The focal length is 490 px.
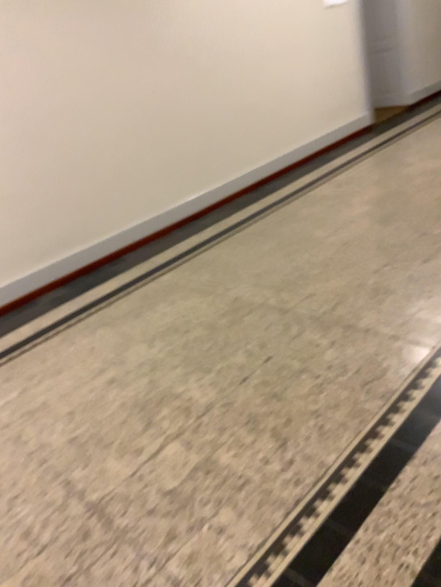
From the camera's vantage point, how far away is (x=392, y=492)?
60.9 inches

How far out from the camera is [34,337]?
317cm

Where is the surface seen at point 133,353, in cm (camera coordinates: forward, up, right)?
(270, -36, -47)

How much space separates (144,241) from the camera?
4422 mm

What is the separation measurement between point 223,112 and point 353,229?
1999 millimetres

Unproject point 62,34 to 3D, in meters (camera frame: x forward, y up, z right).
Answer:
(3.61, 1.86, -1.15)

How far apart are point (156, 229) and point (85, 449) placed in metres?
2.69

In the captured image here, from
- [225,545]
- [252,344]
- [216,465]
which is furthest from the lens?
[252,344]

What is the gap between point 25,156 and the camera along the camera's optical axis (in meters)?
3.58

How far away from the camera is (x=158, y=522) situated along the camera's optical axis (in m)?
1.64

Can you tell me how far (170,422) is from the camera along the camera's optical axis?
2.10 meters

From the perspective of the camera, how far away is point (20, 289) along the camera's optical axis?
12.2 feet

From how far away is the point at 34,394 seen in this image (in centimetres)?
257

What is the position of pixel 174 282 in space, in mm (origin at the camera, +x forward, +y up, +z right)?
(3447, 36, -314)

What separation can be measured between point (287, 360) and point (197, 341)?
1.79 feet

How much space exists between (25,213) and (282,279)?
1.99m

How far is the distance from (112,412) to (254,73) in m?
3.85

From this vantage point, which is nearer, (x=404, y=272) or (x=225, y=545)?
(x=225, y=545)

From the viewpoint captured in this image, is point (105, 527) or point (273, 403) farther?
point (273, 403)

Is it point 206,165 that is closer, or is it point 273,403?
point 273,403

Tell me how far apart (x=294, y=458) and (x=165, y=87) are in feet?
11.8

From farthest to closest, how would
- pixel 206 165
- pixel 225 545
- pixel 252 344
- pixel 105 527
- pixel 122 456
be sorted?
pixel 206 165 → pixel 252 344 → pixel 122 456 → pixel 105 527 → pixel 225 545

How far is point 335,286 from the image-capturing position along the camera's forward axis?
2844 mm
